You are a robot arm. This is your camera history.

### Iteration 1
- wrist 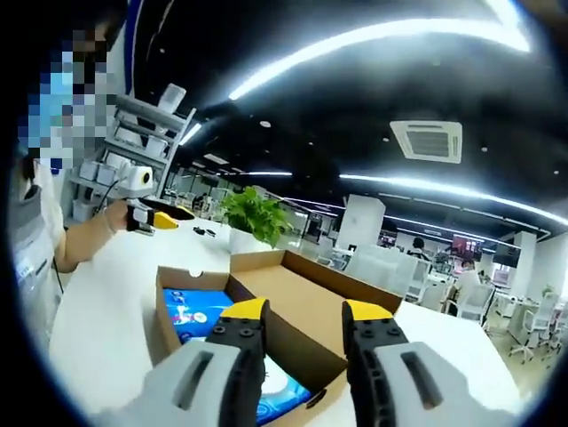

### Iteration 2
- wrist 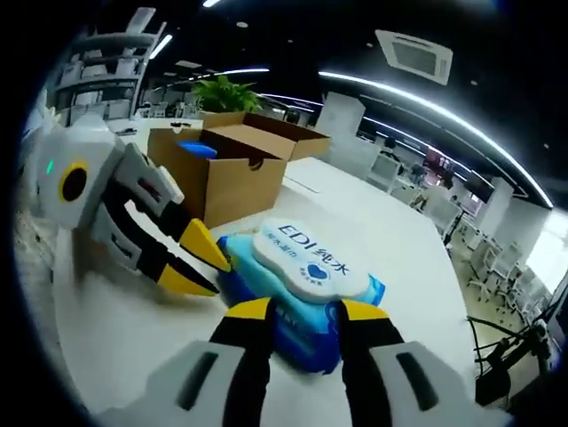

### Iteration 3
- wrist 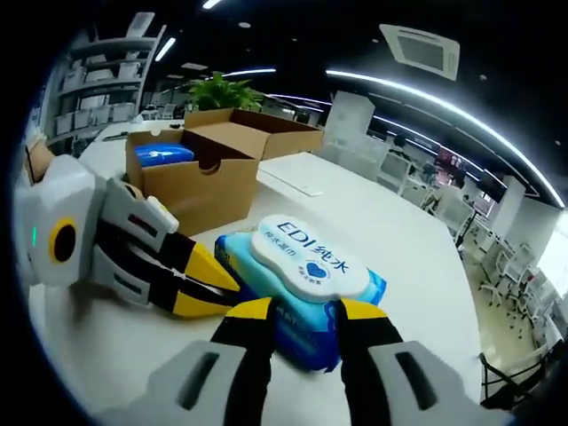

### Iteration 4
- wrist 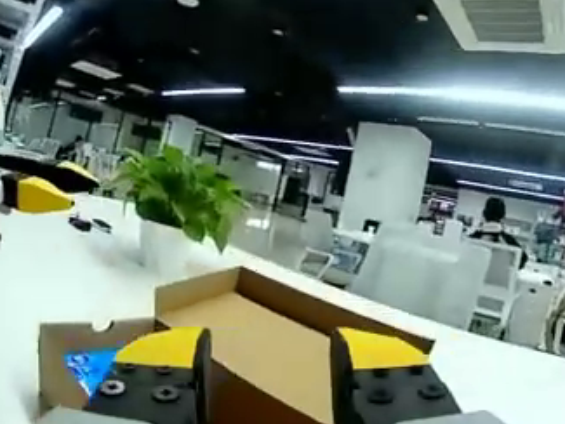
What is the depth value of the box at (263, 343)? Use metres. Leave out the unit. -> 0.41
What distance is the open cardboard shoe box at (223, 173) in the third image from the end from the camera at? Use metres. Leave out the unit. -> 0.20
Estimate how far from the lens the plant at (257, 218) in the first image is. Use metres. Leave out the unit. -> 0.81
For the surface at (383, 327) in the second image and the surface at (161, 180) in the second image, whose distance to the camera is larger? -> surface at (161, 180) in the second image
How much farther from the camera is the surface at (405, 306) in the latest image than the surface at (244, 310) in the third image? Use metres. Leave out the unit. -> 1.12
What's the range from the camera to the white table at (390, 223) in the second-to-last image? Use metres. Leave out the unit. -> 0.45
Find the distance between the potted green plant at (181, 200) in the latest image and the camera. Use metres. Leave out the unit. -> 0.86
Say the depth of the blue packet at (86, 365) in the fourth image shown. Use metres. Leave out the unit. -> 0.31
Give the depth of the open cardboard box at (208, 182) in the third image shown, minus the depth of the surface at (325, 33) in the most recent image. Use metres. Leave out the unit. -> -2.97
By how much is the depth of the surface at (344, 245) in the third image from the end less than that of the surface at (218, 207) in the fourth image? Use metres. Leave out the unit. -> 0.59
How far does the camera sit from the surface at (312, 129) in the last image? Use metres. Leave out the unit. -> 5.04
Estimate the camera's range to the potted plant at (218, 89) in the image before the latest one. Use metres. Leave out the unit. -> 0.65
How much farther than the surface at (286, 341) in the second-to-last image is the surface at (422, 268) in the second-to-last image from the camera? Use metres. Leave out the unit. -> 0.18
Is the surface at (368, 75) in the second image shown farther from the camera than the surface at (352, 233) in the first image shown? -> No.
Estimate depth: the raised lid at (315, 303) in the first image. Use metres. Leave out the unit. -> 0.30
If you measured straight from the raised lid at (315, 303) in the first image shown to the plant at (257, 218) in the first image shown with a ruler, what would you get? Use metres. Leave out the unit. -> 0.58
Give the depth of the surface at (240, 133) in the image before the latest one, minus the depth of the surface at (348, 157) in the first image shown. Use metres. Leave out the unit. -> -3.14
